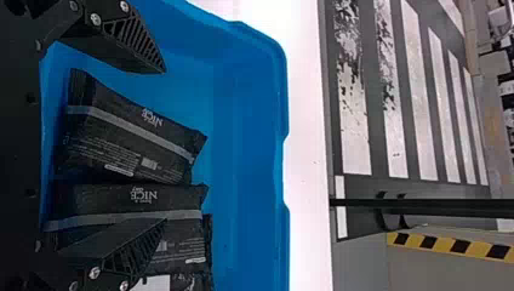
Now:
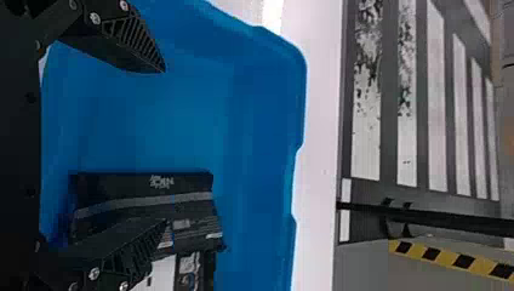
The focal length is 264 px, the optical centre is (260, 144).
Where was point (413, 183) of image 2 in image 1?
[405, 175]
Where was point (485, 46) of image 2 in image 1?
[459, 37]
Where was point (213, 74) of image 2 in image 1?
[196, 72]
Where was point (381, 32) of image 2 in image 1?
[359, 30]
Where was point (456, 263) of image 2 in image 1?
[453, 249]
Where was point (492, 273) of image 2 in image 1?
[488, 255]
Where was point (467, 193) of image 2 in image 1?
[457, 180]
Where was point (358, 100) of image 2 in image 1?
[343, 97]
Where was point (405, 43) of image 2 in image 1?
[383, 39]
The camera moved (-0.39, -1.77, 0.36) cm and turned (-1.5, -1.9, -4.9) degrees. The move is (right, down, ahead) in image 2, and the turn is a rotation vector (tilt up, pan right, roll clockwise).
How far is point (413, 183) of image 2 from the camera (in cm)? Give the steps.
Match in image 1: (405, 175)
Lens distortion: small
With the camera's turn undone = (405, 175) rotated by (1.5, 1.9, 4.9) degrees = (413, 181)
Disparity in y = 181 - 183 = -2 px, too small to triangulate
Depth ~ 250.2 cm
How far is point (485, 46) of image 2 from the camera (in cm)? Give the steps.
Match in image 1: (459, 37)
Lens distortion: small
With the camera's turn undone = (459, 37) rotated by (1.5, 1.9, 4.9) degrees = (484, 44)
Disparity in y = 44 - 46 = -2 px, too small to triangulate
Depth ~ 486.6 cm
